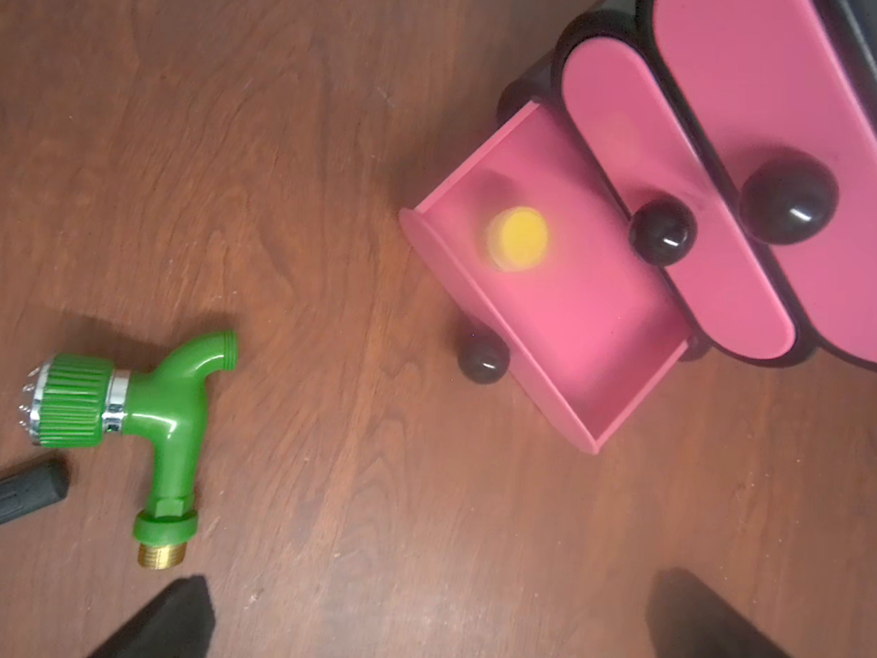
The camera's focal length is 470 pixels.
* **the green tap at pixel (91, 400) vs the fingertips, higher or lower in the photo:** higher
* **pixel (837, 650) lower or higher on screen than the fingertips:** lower
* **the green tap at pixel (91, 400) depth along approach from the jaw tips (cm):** 10
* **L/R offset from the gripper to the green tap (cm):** left: 15
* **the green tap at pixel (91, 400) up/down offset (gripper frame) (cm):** down: 3
